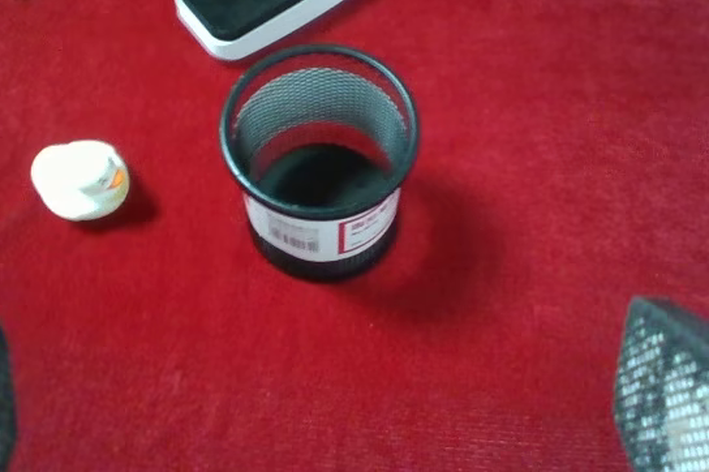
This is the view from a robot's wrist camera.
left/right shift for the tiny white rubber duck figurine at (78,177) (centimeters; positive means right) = -11.3
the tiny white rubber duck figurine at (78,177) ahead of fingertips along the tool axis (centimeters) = 27.6
